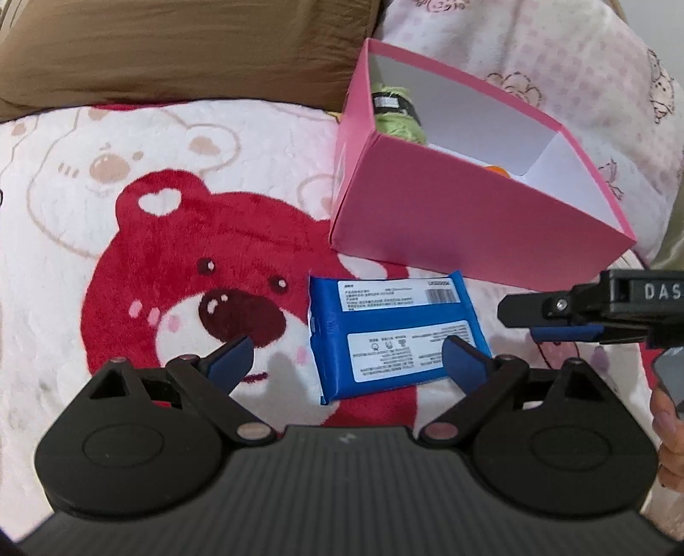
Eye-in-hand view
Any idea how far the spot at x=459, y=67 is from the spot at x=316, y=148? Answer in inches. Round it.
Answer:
Just about 8 inches.
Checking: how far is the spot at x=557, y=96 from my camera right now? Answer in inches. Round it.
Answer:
That's 13 inches.
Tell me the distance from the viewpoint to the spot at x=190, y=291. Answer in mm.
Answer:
About 186 millimetres from the camera.
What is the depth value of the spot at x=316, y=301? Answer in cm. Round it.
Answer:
Somewhere near 20 centimetres.
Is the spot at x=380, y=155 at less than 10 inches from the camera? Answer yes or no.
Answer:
yes
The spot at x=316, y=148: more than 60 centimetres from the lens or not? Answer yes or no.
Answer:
no
